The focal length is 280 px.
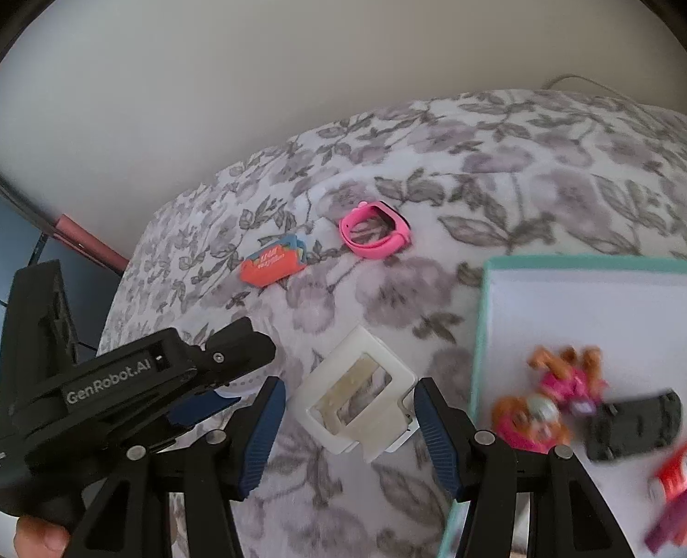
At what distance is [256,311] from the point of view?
10.84 inches

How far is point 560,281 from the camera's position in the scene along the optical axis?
0.15 m

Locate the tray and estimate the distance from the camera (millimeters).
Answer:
[480,333], 139 millimeters

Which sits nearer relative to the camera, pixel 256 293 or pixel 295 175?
pixel 256 293

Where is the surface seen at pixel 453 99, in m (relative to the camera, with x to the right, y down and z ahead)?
(0.139, -0.236, 0.295)

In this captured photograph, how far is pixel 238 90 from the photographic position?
1.274 ft

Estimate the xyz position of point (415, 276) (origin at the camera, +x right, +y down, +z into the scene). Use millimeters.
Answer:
(54, -2, 210)

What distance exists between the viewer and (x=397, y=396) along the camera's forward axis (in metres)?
0.10

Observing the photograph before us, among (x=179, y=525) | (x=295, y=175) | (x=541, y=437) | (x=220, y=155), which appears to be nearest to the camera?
(x=541, y=437)

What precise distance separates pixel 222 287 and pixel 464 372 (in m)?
0.26

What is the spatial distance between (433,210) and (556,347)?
148 mm

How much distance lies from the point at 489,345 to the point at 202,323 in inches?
11.93

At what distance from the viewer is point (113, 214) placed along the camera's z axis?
82.6cm

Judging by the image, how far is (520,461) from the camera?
0.06 m

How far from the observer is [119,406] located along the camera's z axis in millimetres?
63

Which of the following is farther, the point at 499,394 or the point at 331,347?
the point at 331,347

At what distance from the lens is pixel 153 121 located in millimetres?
454

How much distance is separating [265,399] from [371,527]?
0.455 ft
